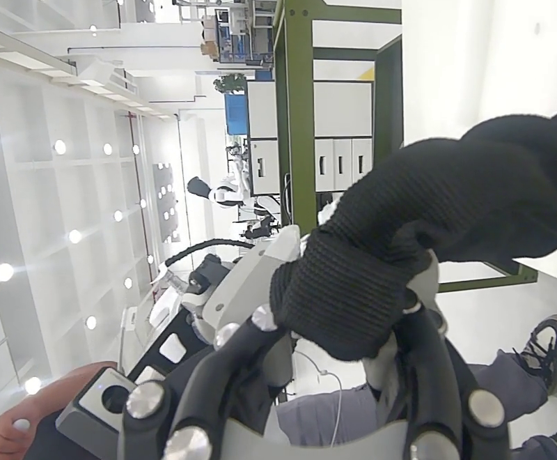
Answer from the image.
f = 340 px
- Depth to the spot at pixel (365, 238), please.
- 81 mm
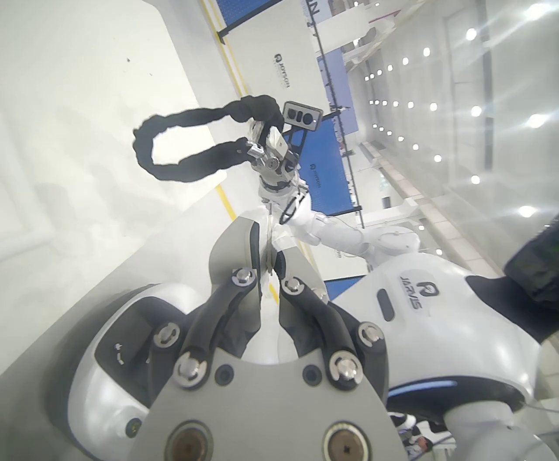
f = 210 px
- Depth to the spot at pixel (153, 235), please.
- 485 mm
